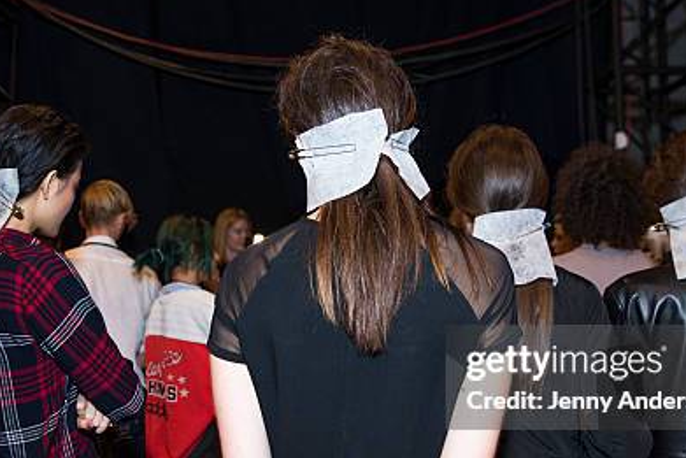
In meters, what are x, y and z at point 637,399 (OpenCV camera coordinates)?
(0.60, 0.35, 1.52)

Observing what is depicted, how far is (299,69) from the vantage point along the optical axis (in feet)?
3.47

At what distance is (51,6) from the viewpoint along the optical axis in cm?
419

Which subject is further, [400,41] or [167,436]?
[400,41]

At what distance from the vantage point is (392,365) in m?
0.98

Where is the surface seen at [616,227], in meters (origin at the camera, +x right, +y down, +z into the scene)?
(0.75, 0.00, 2.06)

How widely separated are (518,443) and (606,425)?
17 cm

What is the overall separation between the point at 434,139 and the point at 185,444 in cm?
256

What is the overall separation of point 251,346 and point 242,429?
11 cm

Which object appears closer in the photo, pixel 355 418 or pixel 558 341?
pixel 355 418

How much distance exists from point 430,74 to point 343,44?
133 inches

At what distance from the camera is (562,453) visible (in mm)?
1396

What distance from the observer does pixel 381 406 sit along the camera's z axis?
99cm

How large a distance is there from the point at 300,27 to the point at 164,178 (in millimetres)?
1154

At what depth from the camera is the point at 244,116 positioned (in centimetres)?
429

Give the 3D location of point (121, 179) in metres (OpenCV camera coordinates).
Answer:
(-1.20, -0.27, 4.11)

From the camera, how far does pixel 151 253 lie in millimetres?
2682

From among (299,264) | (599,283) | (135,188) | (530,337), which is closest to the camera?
(299,264)

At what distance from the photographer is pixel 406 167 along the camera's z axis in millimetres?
1017

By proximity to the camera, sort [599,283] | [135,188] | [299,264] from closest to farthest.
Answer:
[299,264], [599,283], [135,188]

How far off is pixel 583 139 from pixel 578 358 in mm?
3047

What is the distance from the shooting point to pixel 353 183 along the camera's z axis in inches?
39.0

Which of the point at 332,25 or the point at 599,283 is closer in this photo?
the point at 599,283
